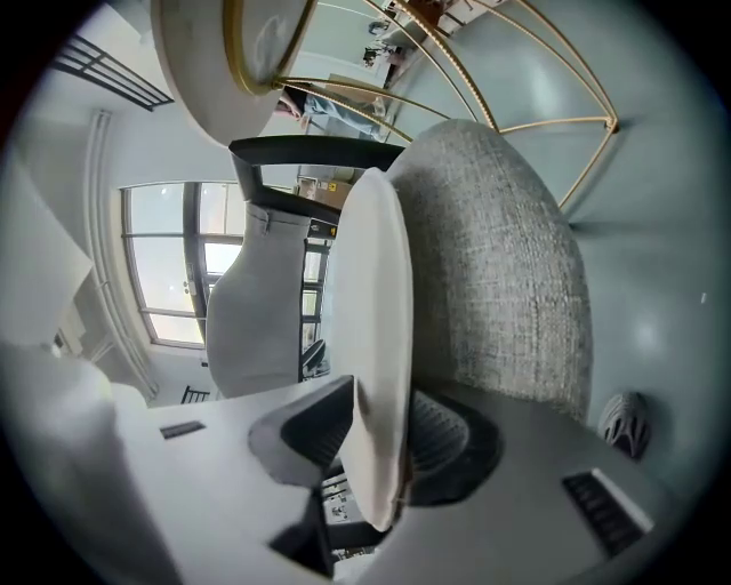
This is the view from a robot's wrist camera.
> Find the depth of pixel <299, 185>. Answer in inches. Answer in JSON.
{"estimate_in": 88.1}
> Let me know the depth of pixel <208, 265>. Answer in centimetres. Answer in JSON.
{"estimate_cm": 253.3}
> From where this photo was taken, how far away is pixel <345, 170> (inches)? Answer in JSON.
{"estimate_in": 90.6}
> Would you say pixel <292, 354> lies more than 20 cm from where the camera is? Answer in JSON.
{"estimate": true}
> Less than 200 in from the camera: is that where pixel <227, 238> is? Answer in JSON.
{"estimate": true}
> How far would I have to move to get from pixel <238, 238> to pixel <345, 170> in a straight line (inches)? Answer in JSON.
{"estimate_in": 86.4}
